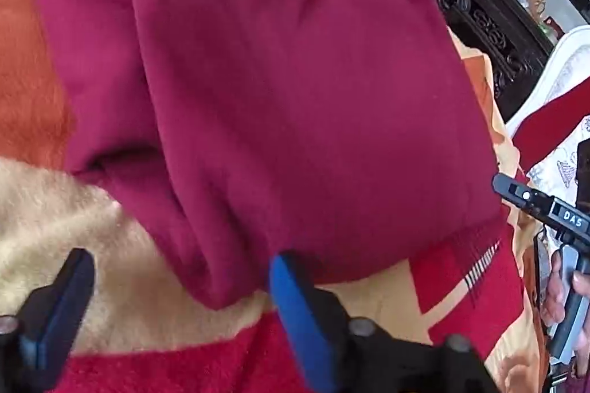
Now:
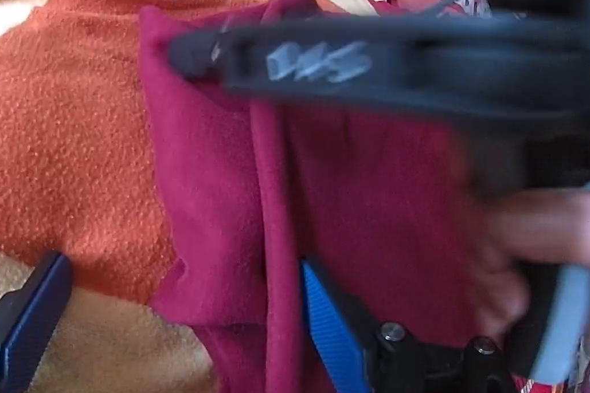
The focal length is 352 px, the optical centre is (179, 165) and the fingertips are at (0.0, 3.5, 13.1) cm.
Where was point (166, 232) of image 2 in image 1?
[68, 108]
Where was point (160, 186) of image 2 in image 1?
[59, 74]
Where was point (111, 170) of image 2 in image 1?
[20, 71]
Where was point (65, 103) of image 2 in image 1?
out of view
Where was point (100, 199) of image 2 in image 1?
[13, 92]
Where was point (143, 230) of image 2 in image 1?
[50, 108]
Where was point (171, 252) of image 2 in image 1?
[74, 122]
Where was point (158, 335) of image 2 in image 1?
[72, 197]
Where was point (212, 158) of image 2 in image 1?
[93, 42]
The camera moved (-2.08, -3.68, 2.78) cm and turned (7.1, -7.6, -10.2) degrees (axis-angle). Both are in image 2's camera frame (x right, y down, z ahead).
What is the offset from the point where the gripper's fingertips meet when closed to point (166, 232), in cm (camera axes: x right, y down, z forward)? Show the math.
Same point in image 1: (68, 108)
Lens distortion: small
Corrected for the turn = (68, 108) rotated by (-7.1, 7.6, 10.2) degrees = (126, 139)
Parallax in y = 139 − 232 = -93 px
Pixels from centre = 139 − 165 = -26 px
Depth = (focal length × move down − pixels from centre × move ahead) ÷ parallax = (352 × (-3.68) − (-26) × 2.78) ÷ (-93) = (-1295.36 − (-72.28)) ÷ (-93) = -1223.08 ÷ (-93) = 13.2 cm
Right of the camera = (x − centre x) × depth ÷ focal length = (166 − 179) × 13.2 ÷ 352 = -0.5 cm
Down from the camera = (y − centre y) × depth ÷ focal length = (232 − 165) × 13.2 ÷ 352 = 2.5 cm
From the fingertips = (right, down, depth) − fingertips = (-0.5, 2.5, 13.2) − (0.0, 3.5, 13.1) = (-0.5, -1.0, 0.1) cm
Is that point where the fingertips would close? yes
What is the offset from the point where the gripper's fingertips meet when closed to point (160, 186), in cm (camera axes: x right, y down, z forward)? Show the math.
Same point in image 1: (59, 74)
Lens distortion: too large to triangulate
Estimated depth ≈ 13.1 cm
Right of the camera = (x − centre x) × depth ÷ focal length = (160 − 179) × 13.1 ÷ 352 = -0.7 cm
Down from the camera = (y − centre y) × depth ÷ focal length = (186 − 165) × 13.1 ÷ 352 = 0.8 cm
From the fingertips = (right, down, depth) − fingertips = (-0.7, 0.8, 13.1) − (0.0, 3.5, 13.1) = (-0.7, -2.7, 0.0) cm
Is that point where the fingertips would close? no
